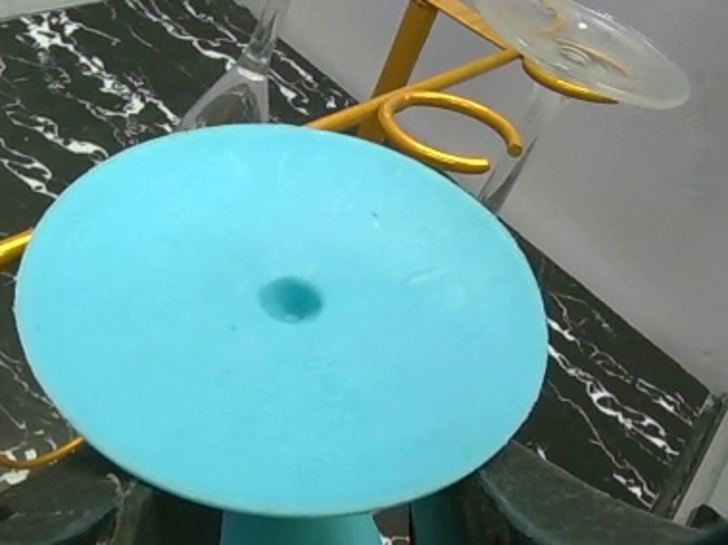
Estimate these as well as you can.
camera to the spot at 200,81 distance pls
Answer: about 29.2 inches
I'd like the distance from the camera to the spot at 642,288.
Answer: about 30.0 inches
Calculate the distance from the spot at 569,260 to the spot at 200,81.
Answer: about 16.1 inches
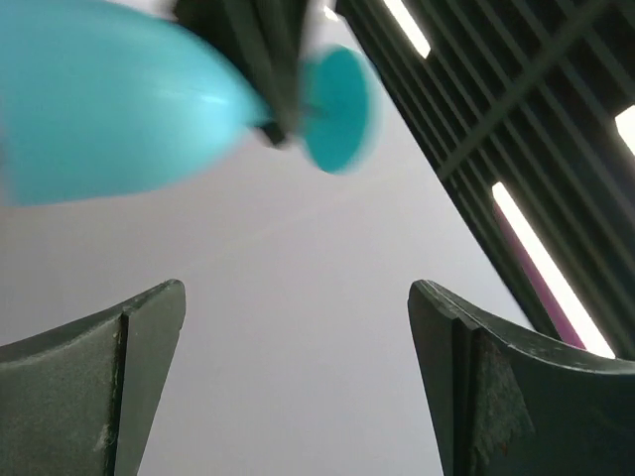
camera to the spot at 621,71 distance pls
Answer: about 59.1 inches
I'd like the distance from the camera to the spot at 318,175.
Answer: about 31.8 inches
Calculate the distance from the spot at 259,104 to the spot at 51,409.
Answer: about 6.3 inches
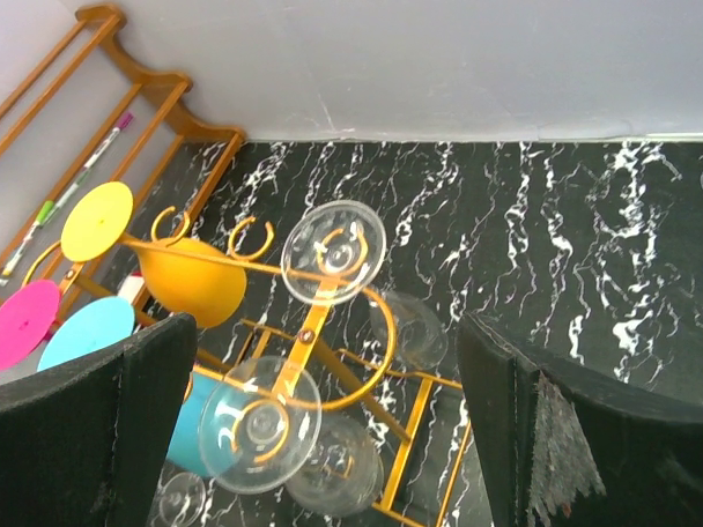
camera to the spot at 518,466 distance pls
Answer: about 3.9 inches
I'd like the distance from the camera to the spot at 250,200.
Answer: about 32.7 inches
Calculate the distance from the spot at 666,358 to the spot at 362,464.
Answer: about 14.8 inches
